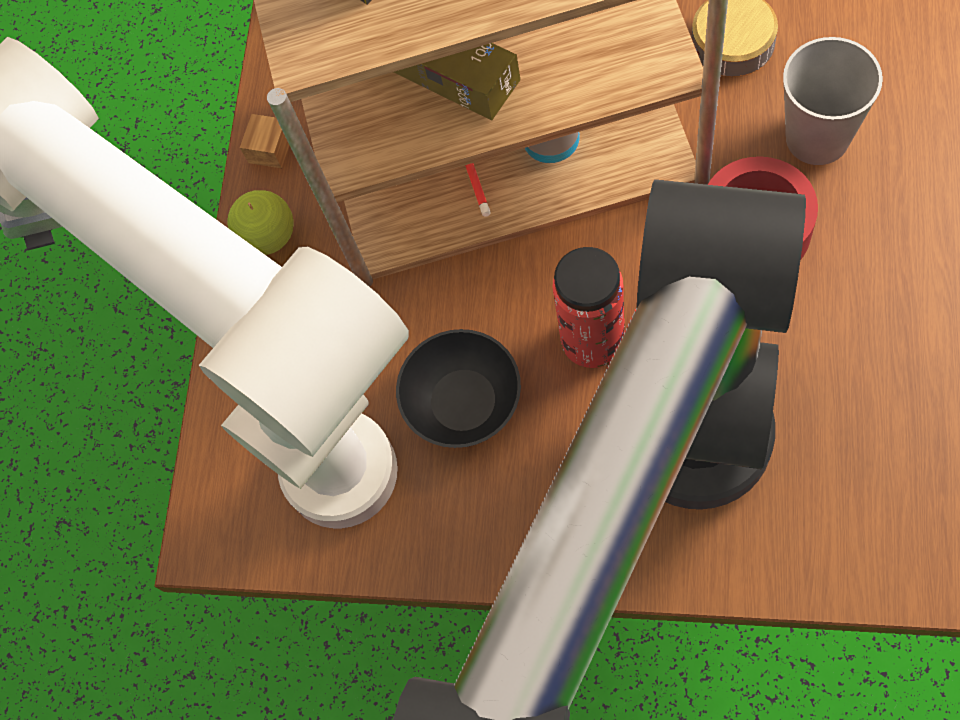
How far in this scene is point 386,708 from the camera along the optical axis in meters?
1.717

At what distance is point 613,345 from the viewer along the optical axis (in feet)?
3.787

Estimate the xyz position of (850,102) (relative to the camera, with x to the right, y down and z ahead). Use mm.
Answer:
(359, -250, 1224)

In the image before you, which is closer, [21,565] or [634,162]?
[634,162]

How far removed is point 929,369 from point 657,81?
0.364 metres

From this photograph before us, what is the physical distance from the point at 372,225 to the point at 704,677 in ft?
2.651

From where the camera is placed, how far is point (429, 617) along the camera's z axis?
1756 mm

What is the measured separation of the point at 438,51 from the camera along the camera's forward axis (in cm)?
95.0

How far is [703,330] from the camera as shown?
35.96 inches

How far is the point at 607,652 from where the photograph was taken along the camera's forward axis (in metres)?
1.710

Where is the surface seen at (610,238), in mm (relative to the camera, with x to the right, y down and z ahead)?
(128, -120, 1241)

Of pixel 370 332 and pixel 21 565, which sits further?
pixel 21 565

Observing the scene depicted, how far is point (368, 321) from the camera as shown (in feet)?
2.277

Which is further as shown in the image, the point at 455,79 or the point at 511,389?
the point at 511,389

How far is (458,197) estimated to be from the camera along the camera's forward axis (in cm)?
126.5

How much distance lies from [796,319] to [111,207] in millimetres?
670

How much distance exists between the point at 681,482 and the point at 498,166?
379 millimetres
